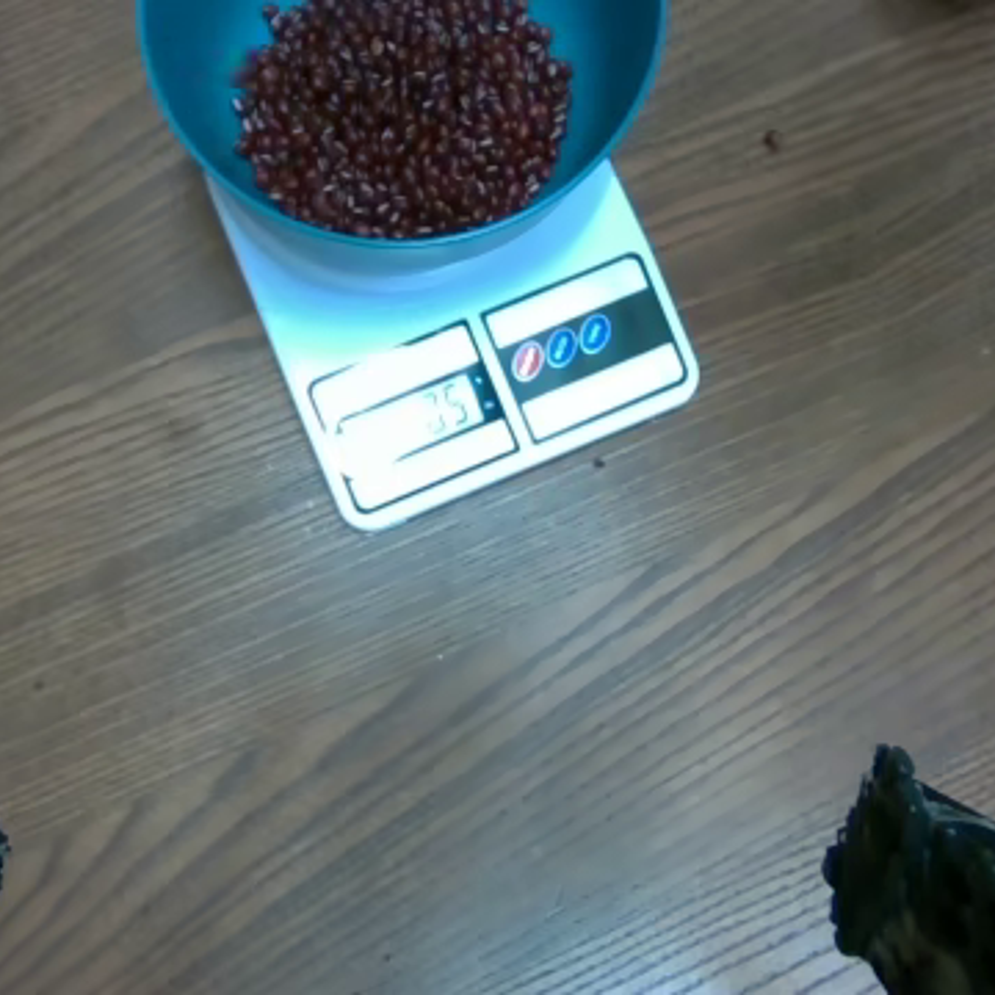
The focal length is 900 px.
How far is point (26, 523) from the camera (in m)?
0.364
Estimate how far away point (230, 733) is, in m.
0.354
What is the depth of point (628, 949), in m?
0.344
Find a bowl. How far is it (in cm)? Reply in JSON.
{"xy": [203, 45], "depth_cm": 31.2}
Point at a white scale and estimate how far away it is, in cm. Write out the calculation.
Pixel: (468, 368)
Opposite edges: (281, 363), (633, 217)
Span in the image = √((633 − 281)² + (363 − 217)²) = 381 px
Real span ≈ 15.1 cm
Depth = focal length × real span / span in the image = 900 × 15.1 / 381 = 35.7 cm
